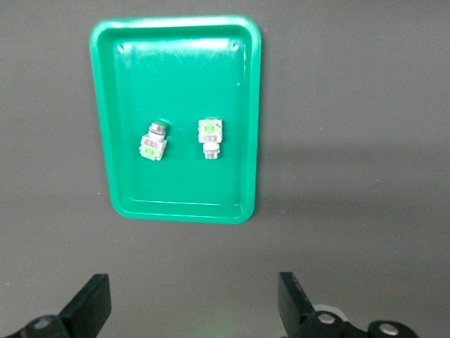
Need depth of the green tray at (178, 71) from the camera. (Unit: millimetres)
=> Its depth is about 469mm.
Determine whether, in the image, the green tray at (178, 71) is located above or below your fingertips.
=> In the image, the green tray at (178, 71) is above the fingertips.
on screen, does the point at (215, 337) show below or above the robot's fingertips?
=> In the image, the point at (215, 337) is below the robot's fingertips.
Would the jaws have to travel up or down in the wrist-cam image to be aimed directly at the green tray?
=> It's up.
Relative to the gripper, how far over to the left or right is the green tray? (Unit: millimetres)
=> About 47mm left.
